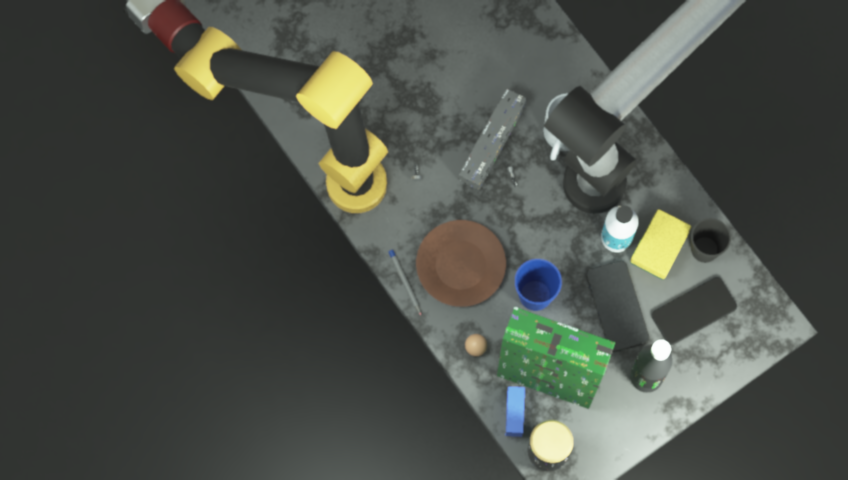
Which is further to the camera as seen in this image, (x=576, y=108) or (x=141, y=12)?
(x=141, y=12)

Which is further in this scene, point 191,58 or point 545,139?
point 545,139

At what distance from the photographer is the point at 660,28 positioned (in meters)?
3.063

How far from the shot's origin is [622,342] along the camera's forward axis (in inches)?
134.93

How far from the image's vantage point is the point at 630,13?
456.0cm

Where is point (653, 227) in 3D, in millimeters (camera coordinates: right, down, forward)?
(419, -23, 3458)

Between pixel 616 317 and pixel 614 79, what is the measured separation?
583 millimetres

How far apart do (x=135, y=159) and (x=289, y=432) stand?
75.0 centimetres

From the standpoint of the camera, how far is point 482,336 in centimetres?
341.1

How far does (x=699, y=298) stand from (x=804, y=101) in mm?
1204

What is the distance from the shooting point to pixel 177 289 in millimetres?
4382

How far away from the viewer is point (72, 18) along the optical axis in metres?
4.564

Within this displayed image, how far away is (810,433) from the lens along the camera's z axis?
168.65 inches

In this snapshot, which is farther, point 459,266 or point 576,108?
point 459,266

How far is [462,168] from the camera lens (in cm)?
348.8

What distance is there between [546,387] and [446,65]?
2.151 feet

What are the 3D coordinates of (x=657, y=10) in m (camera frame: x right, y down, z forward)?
(0.562, -0.552, 4.562)
